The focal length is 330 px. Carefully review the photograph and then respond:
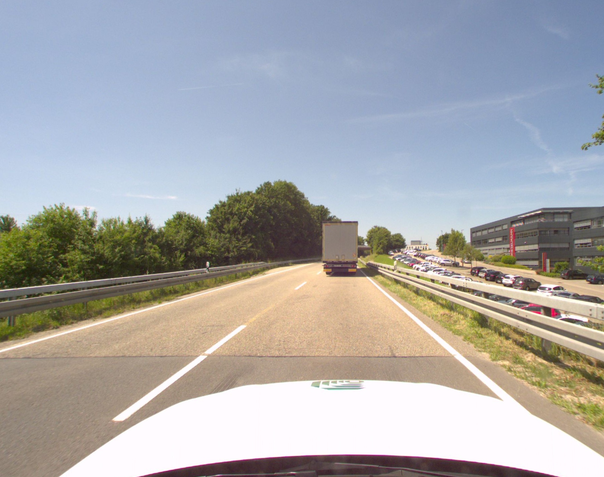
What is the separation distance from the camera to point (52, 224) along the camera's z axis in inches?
986

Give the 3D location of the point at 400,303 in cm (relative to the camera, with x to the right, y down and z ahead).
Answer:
(329, 213, 1048)

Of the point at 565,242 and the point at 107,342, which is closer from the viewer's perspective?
the point at 107,342

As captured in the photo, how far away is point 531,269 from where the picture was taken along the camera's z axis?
6734cm

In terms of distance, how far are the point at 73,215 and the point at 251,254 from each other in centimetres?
2455

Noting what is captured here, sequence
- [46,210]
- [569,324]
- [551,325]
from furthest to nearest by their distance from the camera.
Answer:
[46,210] → [569,324] → [551,325]

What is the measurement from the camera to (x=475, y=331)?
5.90m

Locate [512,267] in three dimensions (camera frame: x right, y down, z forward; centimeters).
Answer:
(4806, 653, 6966)

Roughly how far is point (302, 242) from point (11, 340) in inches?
2879

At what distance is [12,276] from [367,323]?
24560 millimetres

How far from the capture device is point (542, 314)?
4508 millimetres

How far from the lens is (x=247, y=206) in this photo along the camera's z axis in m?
47.6

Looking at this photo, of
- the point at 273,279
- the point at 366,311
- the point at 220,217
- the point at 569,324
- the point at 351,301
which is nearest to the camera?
the point at 569,324

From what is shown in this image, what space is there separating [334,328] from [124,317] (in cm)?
595

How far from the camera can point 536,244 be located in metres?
70.0

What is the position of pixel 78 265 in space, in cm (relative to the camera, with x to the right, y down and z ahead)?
(-1453, 182, 2290)

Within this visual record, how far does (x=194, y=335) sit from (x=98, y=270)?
2067cm

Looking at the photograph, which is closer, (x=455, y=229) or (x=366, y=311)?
(x=366, y=311)

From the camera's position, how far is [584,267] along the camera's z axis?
8.79 meters

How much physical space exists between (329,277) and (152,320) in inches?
626

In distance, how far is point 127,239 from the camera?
91.7 ft

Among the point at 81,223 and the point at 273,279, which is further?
the point at 81,223

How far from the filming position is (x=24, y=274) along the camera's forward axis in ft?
74.4
